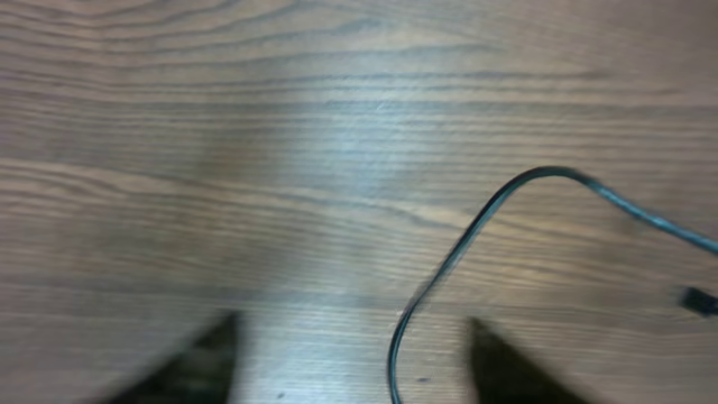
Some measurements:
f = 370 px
- Euclidean distance, fingertips → the black plug?
- 15.6 in.
